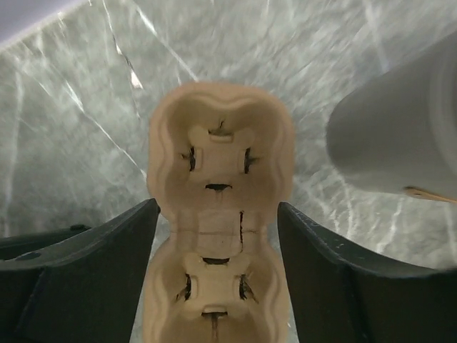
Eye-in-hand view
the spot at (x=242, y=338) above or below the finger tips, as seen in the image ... below
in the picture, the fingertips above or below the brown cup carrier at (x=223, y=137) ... below
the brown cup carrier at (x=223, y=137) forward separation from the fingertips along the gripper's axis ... 9 cm
